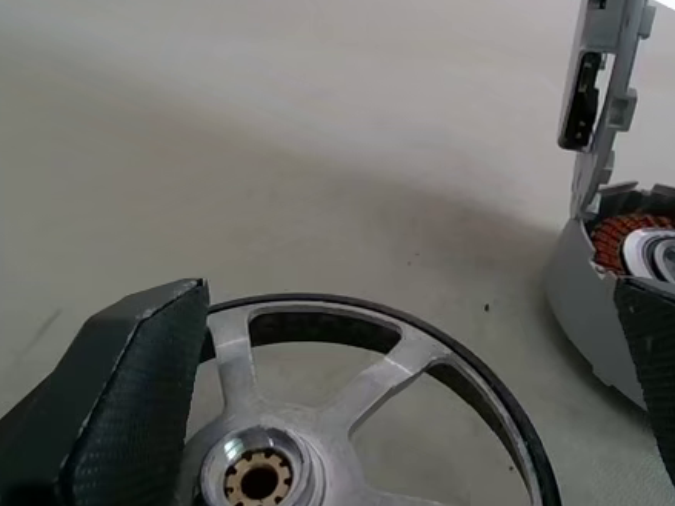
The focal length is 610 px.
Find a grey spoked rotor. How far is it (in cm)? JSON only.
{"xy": [272, 502], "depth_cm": 8.5}
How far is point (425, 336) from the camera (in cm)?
11.2
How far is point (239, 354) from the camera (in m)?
0.107
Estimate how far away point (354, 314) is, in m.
0.118
